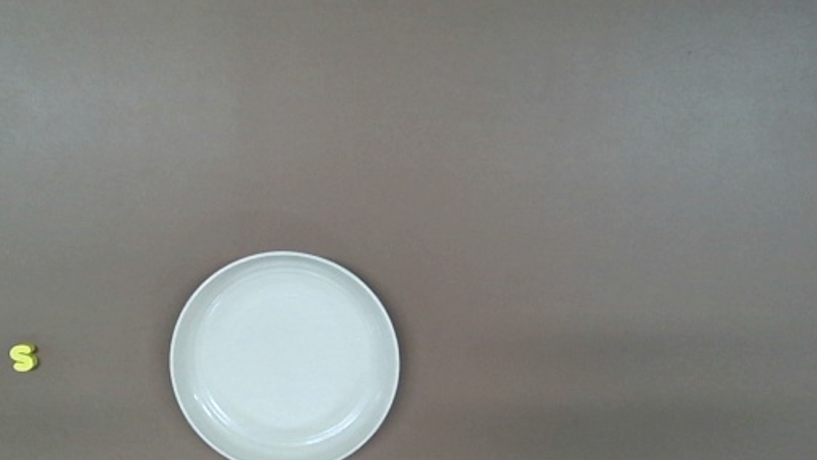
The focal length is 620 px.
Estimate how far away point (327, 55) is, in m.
0.519
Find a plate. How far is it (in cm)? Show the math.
Pixel: (282, 346)
Edges: (171, 361), (398, 361)
Apparent size = 398 − 171 = 227 px
Physical size ≈ 19.7 cm
Distance = focal length × physical size ÷ apparent size = 620 × 19.7 ÷ 227 = 53.8 cm
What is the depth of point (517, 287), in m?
0.548
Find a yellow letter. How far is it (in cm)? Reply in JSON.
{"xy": [21, 354], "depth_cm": 55.9}
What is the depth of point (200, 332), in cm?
54.8
